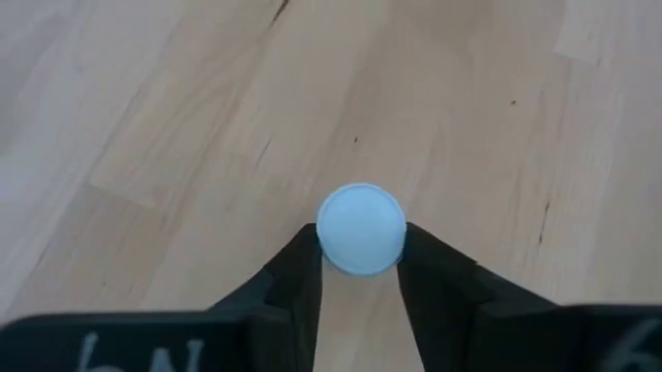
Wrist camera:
Prompt: The white cap at <362, 222> width?
[A] 4.6 centimeters
[B] 2.5 centimeters
Response: B

Prompt: What's the camera's distance to the white cap at <362, 222>?
[A] 18.5 centimeters
[B] 9.5 centimeters
Response: B

